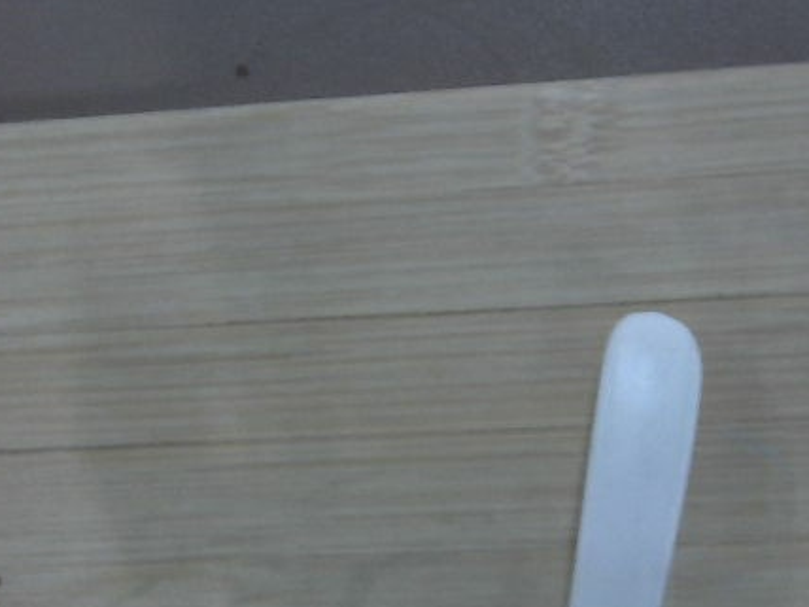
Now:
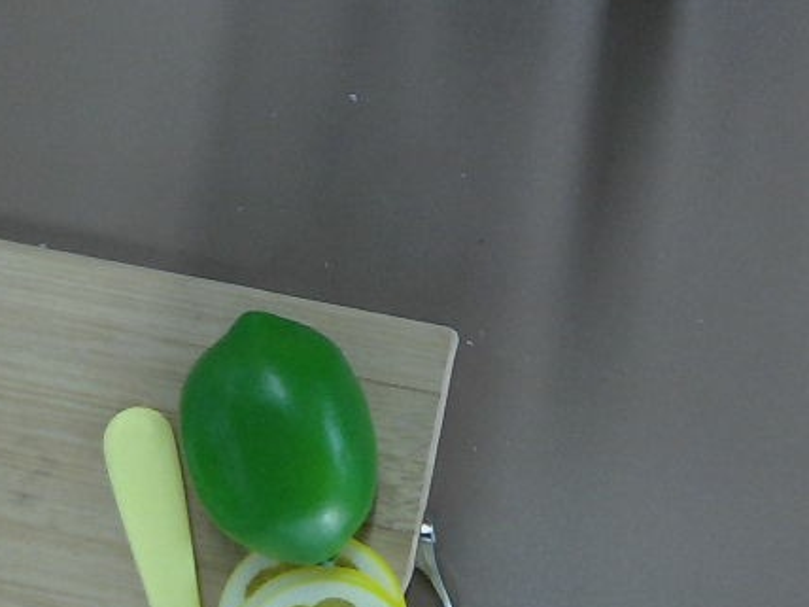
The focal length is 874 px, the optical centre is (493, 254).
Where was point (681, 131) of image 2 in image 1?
out of view
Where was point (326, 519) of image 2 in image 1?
out of view
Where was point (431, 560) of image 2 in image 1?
out of view
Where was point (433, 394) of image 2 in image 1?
out of view
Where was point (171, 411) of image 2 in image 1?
out of view
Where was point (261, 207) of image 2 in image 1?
out of view
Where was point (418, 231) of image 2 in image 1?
out of view
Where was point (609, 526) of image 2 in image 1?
out of view
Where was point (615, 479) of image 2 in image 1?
out of view
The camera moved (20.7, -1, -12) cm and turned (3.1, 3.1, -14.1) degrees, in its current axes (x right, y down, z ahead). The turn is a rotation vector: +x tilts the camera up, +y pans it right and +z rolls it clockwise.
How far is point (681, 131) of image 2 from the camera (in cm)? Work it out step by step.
Match in image 1: out of view, so can't triangulate
Estimated depth ~ 29.8 cm
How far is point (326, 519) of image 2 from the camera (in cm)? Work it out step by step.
Match in image 1: out of view, so can't triangulate
Estimated depth ~ 23.8 cm
